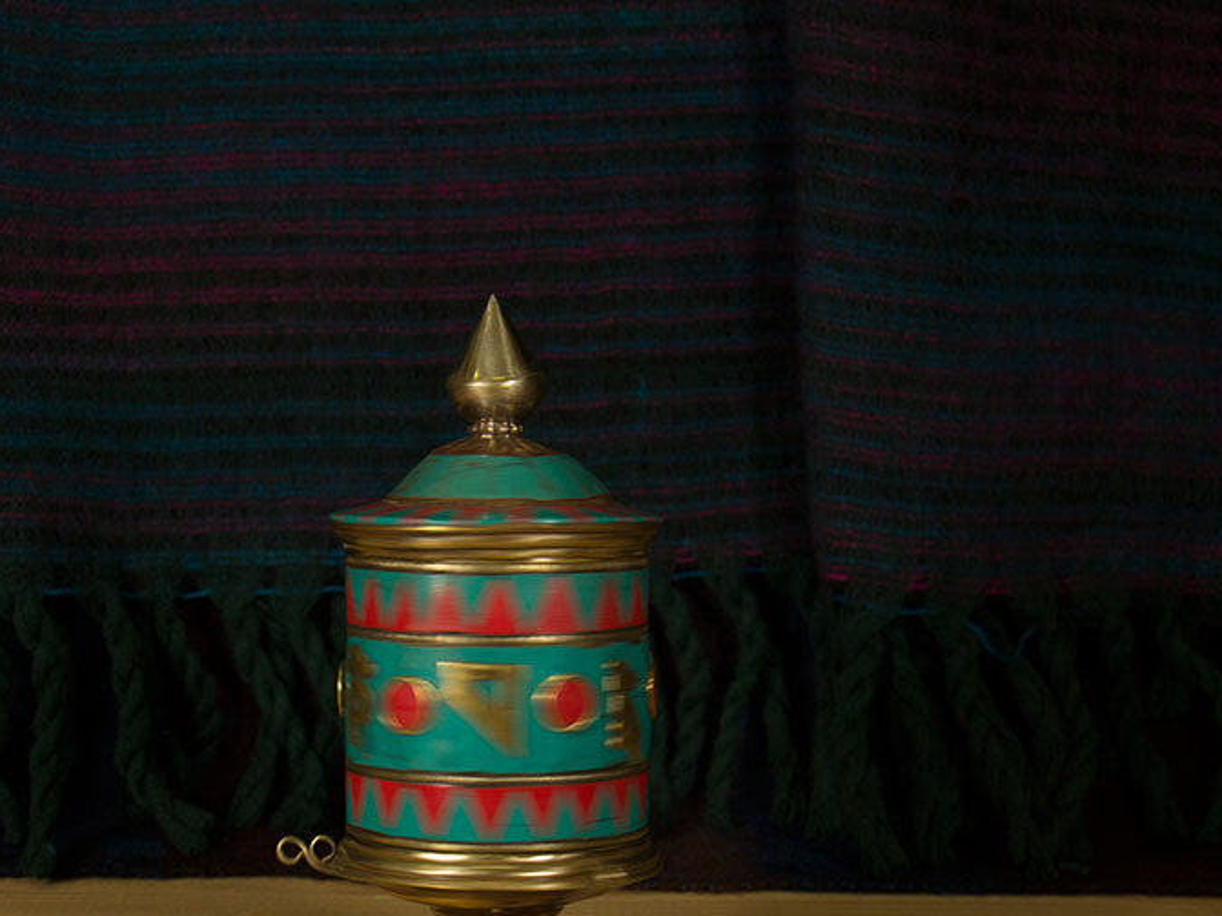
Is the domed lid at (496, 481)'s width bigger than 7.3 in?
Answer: No
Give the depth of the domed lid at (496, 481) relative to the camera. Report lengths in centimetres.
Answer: Somewhere near 72.4 cm.
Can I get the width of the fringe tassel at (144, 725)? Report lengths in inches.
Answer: Somewhere near 0.6 in.
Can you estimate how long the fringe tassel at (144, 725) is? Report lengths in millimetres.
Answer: Around 87 mm, longest side.
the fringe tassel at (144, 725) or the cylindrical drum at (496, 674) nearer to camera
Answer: the cylindrical drum
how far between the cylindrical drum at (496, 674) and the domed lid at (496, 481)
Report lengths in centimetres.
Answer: ~4.8 cm
